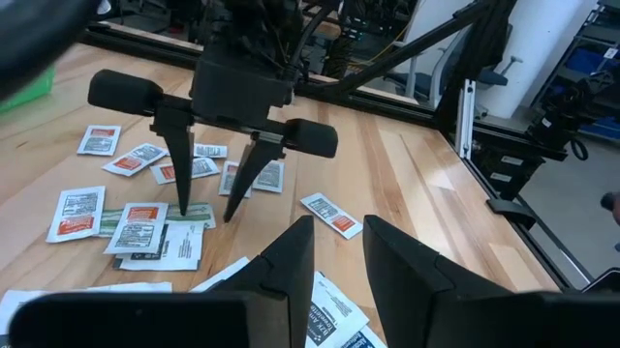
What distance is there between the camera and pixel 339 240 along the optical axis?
11.38 inches

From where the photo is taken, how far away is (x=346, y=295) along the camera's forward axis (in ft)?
0.789

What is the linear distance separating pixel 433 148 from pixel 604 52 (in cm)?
437.2

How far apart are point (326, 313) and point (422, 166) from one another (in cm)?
31.2

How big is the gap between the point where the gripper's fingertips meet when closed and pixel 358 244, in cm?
19.0

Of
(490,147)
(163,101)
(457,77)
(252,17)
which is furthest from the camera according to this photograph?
(490,147)

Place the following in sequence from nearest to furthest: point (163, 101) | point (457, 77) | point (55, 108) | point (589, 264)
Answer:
1. point (163, 101)
2. point (55, 108)
3. point (457, 77)
4. point (589, 264)

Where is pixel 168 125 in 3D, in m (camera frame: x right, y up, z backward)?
(-0.112, 0.040, -0.243)

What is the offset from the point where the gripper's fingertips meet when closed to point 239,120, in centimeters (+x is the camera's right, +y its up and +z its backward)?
(-6.1, 5.9, -11.1)

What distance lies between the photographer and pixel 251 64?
8.87 inches

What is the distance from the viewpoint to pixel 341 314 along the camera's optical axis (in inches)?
8.78

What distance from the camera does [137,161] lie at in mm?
313

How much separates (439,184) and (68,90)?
20.03 inches

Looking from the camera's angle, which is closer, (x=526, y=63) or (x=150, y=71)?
(x=150, y=71)

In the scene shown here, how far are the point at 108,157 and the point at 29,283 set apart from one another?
0.149 meters

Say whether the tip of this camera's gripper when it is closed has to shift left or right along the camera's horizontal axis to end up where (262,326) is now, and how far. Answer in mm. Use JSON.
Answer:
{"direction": "left", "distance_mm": 16}

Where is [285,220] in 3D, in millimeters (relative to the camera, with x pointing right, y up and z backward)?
(-25, -41, -294)

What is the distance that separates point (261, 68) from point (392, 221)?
8.11 inches

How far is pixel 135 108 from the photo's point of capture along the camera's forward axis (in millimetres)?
238

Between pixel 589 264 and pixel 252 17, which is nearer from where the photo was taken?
pixel 252 17

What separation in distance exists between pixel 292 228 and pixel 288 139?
7.18 inches

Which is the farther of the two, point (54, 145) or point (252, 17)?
point (54, 145)

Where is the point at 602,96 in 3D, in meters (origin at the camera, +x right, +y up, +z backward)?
(0.535, 0.149, -0.572)

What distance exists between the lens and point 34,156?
28.5 cm

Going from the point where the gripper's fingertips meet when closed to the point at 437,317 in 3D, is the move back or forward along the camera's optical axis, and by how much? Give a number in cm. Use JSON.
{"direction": "back", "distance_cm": 5.2}

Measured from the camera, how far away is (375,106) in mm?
606

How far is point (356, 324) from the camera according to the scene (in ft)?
0.717
